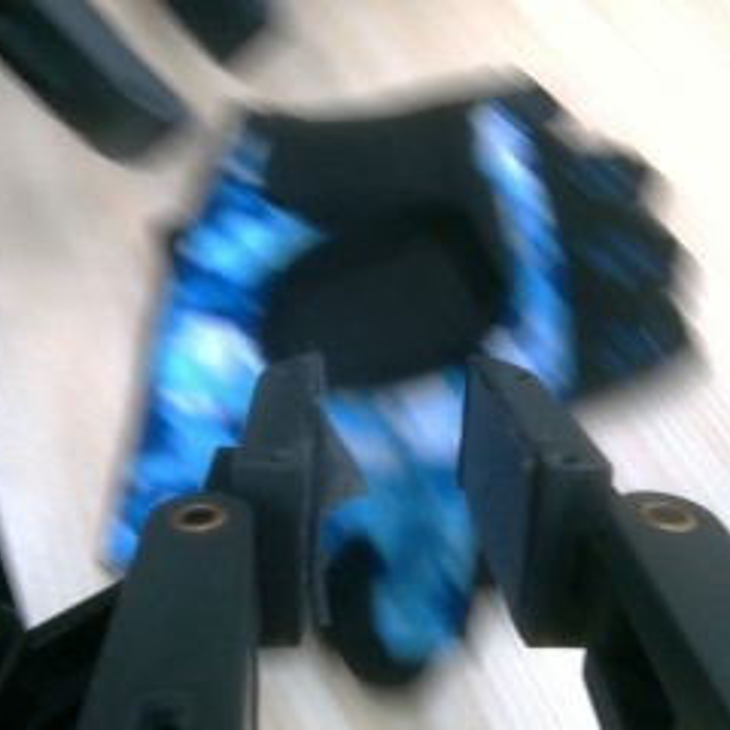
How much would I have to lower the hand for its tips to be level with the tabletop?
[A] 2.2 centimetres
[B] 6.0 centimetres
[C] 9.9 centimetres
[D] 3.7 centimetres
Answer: [D]
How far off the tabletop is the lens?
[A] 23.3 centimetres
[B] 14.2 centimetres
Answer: [B]
